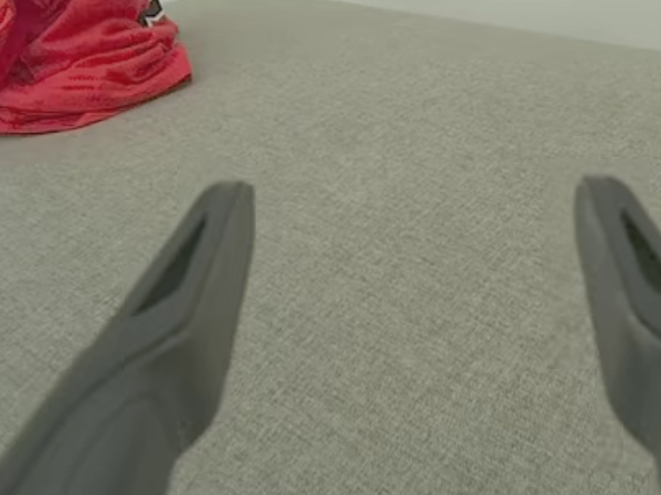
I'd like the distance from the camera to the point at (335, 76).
0.411 m
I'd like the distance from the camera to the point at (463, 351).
0.231 m
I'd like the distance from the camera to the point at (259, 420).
0.233 m
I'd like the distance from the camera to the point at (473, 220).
0.279 m
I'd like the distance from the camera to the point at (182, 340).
0.085 m
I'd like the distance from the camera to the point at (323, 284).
0.270 m
